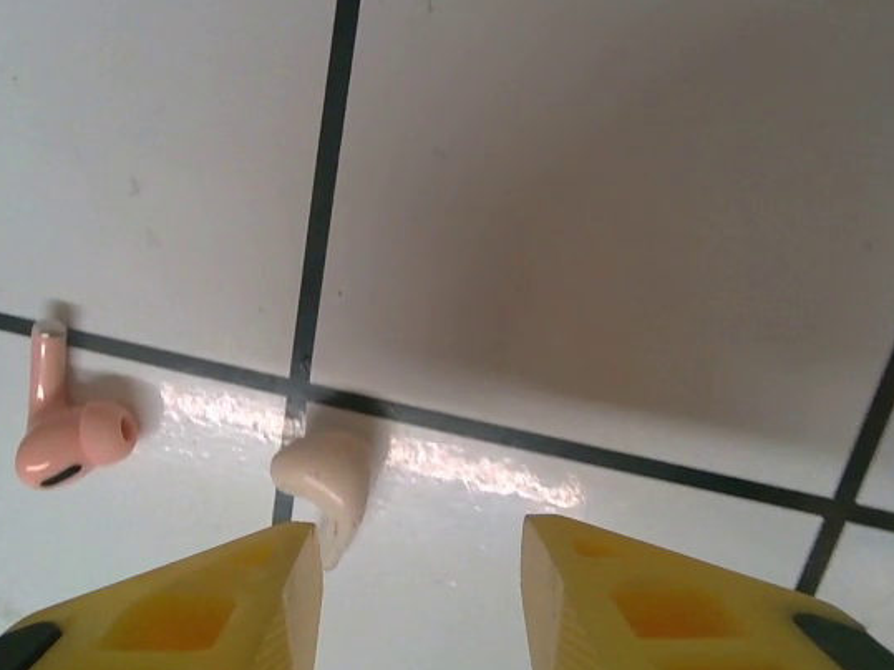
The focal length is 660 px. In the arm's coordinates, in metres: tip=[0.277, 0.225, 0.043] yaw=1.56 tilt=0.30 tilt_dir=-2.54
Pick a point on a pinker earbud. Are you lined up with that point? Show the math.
Pinker earbud: pixel (65, 438)
Where the gripper would land: (446, 457)
Offset right in the image ≈ -0.071 m
Offset up in the image ≈ 0.005 m
Image right, in the arm's axes = (cos(yaw), sin(yaw)) = (cos(1.56), sin(1.56)) = (0.011, 1.000)
Image up, in the arm's axes = (-sin(yaw), cos(yaw)) = (-1.000, 0.011)
Move = offset right × image right + offset up × image up = -0.071 × (0.011, 1.000) + 0.005 × (-1.000, 0.011) = (-0.006, -0.071) m
Goal = tip + move = (0.277, 0.225) + (-0.006, -0.071) = (0.271, 0.154) m
Length of the move = √((-0.006)² + (-0.071)²) = 0.071 m
Lined up (within 0.02 m)? 0.071 ≥ 0.02, so no
